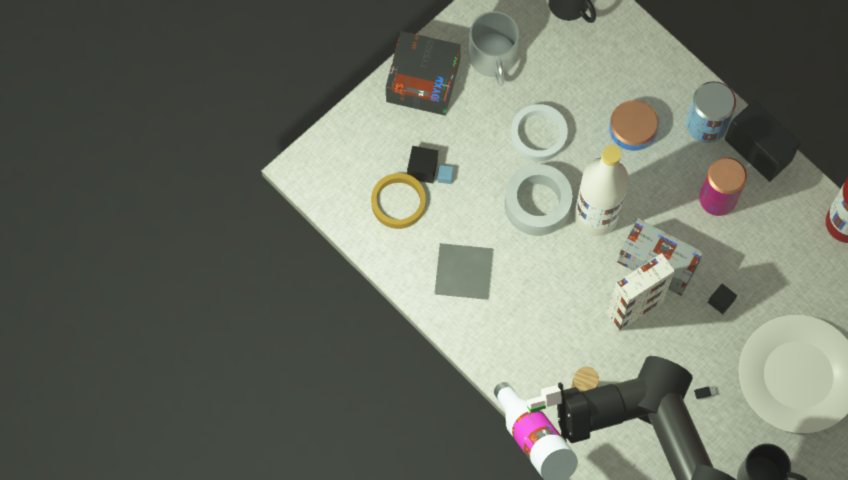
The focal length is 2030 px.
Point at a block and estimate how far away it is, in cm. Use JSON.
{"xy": [445, 174], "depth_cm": 352.8}
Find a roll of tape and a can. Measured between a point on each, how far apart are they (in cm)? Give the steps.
Roll of tape: pixel (541, 112), depth ≈ 357.6 cm
Can: pixel (722, 186), depth ≈ 341.8 cm
Gap in the image plane ≈ 32.5 cm
Depth gap = 357.6 - 341.8 = 15.8 cm
Total distance = √(gap in the image plane² + depth gap²) = √(32.5² + 15.8²) = 36.1 cm
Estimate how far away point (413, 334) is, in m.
4.22
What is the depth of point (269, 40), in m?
4.43
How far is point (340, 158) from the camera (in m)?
3.56
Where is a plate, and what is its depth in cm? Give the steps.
Pixel: (796, 373)
Edges: (793, 315), (793, 431)
Apparent span = 431 - 315 = 116 px
True span ≈ 20.1 cm
Distance from the camera = focal length × true span / apparent span = 2030 × 20.1 / 116 = 351.8 cm
